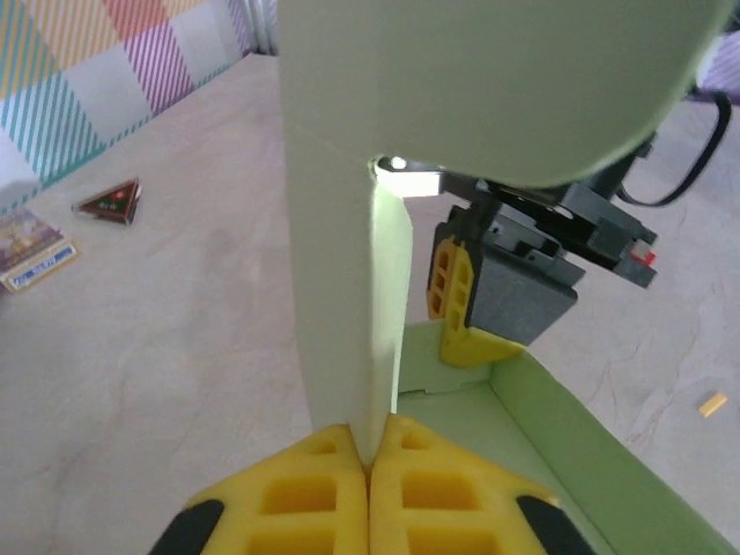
Input: How far is point (102, 221) from where the picture was taken?
[A] 20 centimeters [B] 42 centimeters
Output: B
Input: What's the distance to point (139, 303) from the camera position?
[A] 22 centimeters [B] 35 centimeters
Output: B
Input: Along the viewing direction, how far away is point (341, 503)?
[A] 4 centimeters [B] 6 centimeters
Output: B
